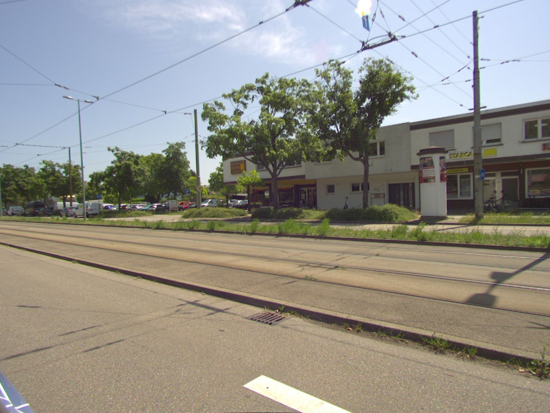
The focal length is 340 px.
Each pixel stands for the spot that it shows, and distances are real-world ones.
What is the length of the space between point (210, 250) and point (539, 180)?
28.9m

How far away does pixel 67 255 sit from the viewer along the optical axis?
10731 millimetres

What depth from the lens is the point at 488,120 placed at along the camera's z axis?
23.9m

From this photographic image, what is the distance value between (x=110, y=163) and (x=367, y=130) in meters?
38.0

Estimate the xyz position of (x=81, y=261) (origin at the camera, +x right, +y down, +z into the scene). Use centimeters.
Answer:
(-544, 149, 953)

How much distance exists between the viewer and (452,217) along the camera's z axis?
20718 millimetres

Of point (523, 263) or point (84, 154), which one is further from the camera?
point (84, 154)

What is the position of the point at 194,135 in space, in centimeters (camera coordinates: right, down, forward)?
(-814, -697, 3422)

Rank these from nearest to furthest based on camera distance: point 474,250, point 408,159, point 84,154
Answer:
point 474,250, point 408,159, point 84,154

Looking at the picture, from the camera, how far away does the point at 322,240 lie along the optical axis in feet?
39.8

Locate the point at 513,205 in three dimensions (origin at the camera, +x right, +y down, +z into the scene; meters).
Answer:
(14.19, -0.05, 20.85)

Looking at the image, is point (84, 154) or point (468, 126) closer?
point (468, 126)

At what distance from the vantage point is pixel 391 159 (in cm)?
2822

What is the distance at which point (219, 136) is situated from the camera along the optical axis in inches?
1010

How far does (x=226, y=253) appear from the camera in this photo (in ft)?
33.0

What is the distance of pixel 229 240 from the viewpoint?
13367mm

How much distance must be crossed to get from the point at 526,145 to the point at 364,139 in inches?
402

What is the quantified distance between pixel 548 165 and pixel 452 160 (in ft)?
19.1

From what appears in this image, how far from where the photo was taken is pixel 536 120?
73.6ft

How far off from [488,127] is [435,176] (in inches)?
313

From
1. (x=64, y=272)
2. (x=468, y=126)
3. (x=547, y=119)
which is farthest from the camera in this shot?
(x=468, y=126)

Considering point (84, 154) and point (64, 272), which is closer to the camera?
point (64, 272)

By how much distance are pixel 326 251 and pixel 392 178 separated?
22.5m
